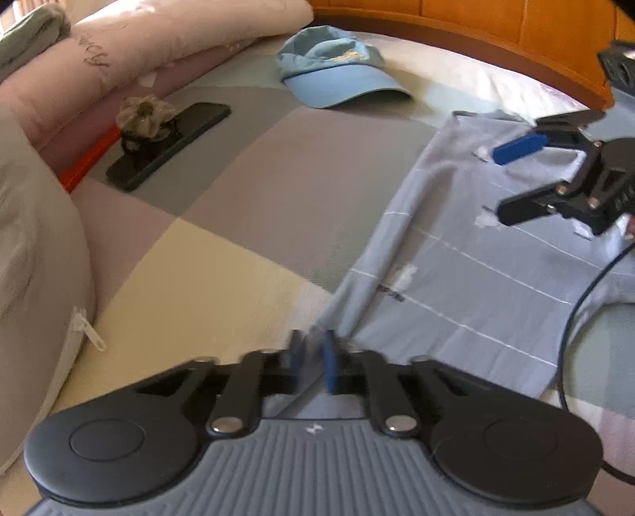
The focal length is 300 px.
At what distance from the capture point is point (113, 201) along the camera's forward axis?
249 mm

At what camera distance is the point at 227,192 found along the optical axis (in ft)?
0.771

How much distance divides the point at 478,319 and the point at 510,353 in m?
0.031

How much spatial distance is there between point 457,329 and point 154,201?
0.263 meters

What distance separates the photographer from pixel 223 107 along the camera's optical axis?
31.7cm

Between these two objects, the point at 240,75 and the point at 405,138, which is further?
the point at 240,75

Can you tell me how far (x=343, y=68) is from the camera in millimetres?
312

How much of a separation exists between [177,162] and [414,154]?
237 mm

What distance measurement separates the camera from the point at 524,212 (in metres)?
0.143

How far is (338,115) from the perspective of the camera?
301 mm

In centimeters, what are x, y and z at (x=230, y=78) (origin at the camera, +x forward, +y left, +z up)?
(40.5, 13.9, 31.5)

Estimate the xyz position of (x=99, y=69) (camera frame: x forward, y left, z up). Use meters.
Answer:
(0.241, 0.281, 0.259)

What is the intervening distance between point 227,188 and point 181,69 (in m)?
0.353

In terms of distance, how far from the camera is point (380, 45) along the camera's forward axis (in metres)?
0.502

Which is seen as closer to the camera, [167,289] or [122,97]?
[167,289]

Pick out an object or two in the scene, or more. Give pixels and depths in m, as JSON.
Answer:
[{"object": "grey garment", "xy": [468, 286], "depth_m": 0.174}, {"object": "checked bed", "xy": [246, 206], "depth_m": 0.223}]

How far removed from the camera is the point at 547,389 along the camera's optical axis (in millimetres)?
130

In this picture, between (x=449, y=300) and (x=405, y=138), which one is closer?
(x=449, y=300)
